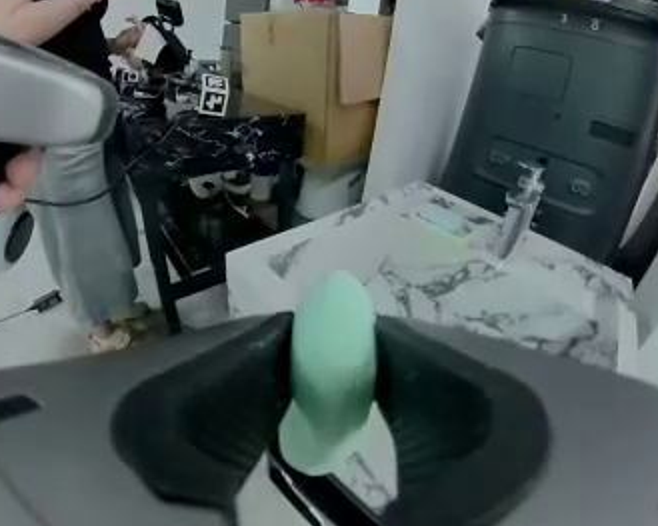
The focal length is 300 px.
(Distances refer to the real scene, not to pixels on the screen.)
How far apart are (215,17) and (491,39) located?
2.907 meters

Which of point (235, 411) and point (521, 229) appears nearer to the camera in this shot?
point (235, 411)

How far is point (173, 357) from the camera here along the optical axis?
7.7cm

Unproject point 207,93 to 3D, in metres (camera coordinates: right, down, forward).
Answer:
(-0.293, -0.380, 0.599)

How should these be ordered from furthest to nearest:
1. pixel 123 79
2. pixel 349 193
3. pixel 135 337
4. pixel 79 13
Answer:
pixel 349 193 → pixel 135 337 → pixel 123 79 → pixel 79 13

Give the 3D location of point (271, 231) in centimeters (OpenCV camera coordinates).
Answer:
(-23.1, -12.2, 119.6)

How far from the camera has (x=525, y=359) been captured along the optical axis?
7.4cm

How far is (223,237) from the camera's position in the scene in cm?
111.2

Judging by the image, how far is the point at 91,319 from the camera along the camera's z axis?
764mm

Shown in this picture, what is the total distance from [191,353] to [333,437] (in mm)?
70

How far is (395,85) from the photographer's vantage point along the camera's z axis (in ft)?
2.558

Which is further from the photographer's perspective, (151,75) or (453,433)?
(151,75)

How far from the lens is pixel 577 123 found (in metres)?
0.545

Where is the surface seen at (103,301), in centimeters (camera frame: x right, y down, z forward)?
(-62.9, 14.0, 76.9)

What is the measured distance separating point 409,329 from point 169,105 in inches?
30.94

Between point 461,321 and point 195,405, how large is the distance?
1.819 feet

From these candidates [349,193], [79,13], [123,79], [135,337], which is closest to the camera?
[79,13]

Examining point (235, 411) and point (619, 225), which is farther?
point (619, 225)

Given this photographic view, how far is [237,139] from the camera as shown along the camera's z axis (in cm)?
71.3

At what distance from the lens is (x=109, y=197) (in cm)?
67.8

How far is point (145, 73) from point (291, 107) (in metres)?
0.447

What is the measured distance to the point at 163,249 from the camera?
0.769 metres

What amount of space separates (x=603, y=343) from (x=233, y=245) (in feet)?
3.453
